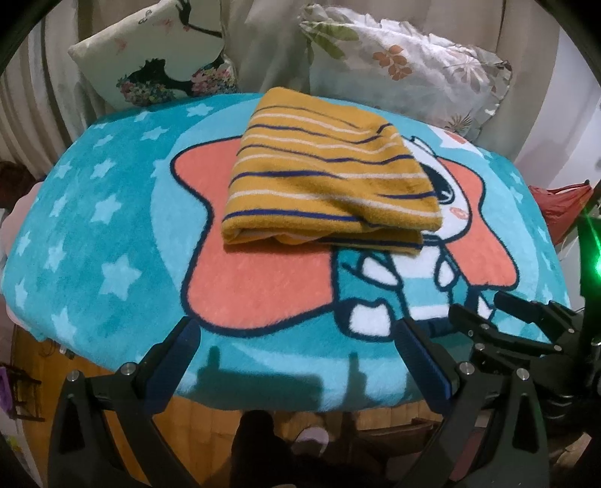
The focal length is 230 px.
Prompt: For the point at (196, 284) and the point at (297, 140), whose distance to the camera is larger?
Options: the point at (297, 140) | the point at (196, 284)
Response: the point at (297, 140)

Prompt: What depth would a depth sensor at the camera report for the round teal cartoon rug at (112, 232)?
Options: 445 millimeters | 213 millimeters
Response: 213 millimeters

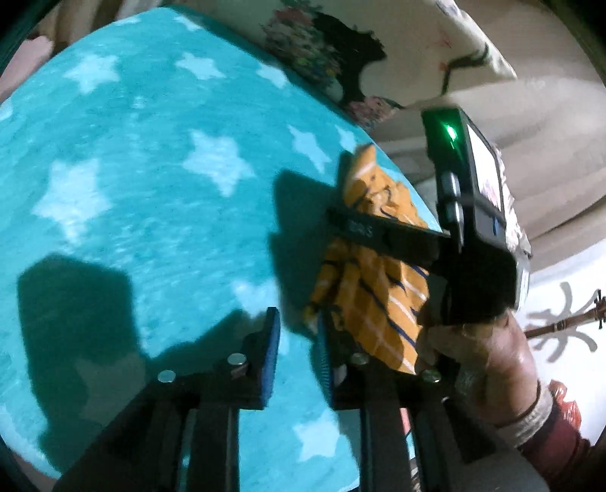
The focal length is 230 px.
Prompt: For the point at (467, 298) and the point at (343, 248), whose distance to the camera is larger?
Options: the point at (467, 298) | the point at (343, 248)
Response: the point at (343, 248)

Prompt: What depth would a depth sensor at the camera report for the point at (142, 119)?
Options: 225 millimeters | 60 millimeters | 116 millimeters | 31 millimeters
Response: 116 millimeters

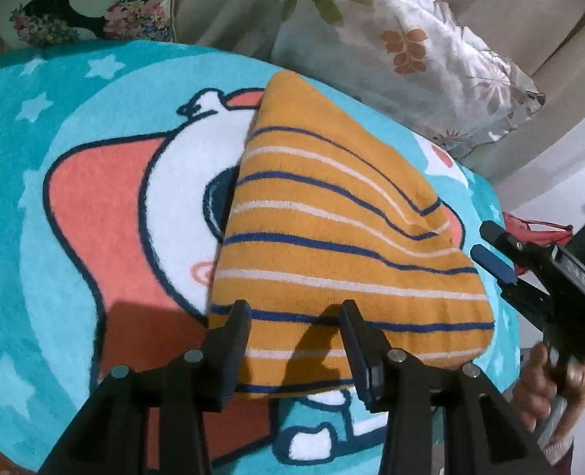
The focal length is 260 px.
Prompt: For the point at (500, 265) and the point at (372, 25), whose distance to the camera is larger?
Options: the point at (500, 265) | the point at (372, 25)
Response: the point at (372, 25)

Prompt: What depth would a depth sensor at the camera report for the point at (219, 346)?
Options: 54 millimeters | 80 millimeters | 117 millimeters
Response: 80 millimeters

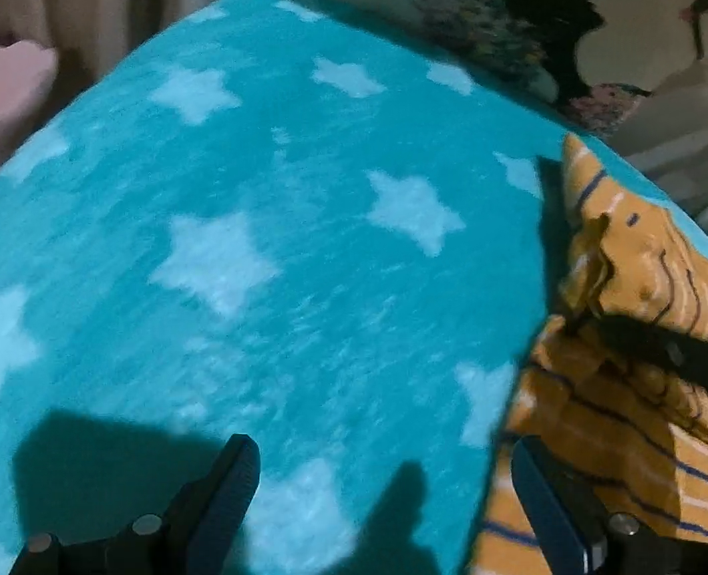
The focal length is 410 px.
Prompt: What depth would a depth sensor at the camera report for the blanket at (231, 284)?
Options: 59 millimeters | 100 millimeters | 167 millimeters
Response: 167 millimeters

